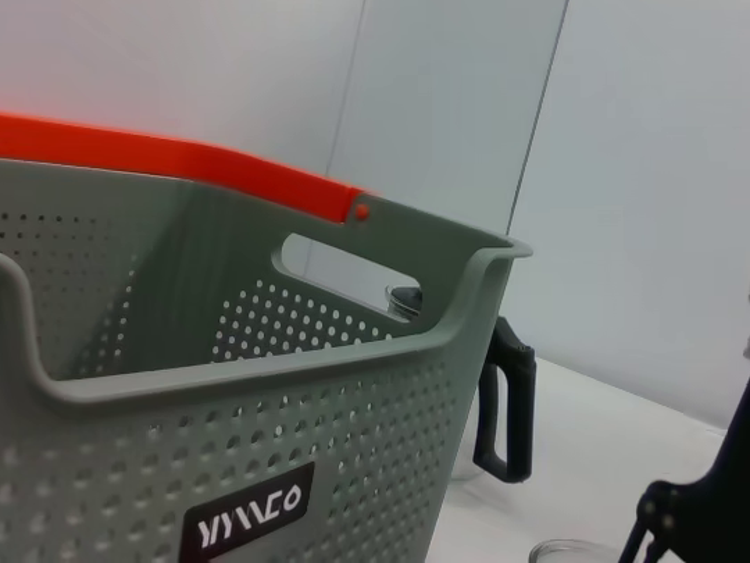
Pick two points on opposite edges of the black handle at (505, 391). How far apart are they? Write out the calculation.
Real size: about 10.2 cm
Endpoints: (501, 480), (509, 327)
Apparent size = sqrt((509 - 501)^2 + (480 - 327)^2) = 153 px
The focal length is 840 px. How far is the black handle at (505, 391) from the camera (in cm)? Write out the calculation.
Distance = focal length * real size / apparent size = 840 * 10.2 / 153 = 56.0 cm
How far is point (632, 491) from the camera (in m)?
0.659
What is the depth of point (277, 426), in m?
0.278
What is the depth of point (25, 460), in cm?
21.0
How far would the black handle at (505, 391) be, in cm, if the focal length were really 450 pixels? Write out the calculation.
Distance = focal length * real size / apparent size = 450 * 10.2 / 153 = 30.0 cm
